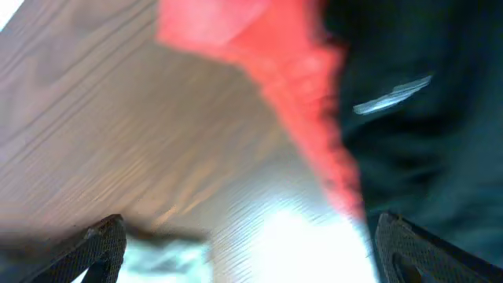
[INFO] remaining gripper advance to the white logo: 15.1 cm
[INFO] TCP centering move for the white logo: right by 13.6 cm, up by 1.8 cm
